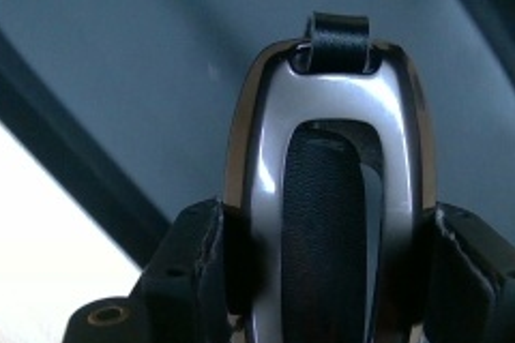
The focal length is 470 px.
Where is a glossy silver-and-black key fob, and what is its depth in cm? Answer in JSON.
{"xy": [325, 275], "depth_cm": 8.5}
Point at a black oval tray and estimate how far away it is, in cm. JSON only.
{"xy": [110, 93], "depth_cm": 16.5}
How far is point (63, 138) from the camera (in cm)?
16.8
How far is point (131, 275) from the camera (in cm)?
18.2
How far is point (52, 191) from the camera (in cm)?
17.3
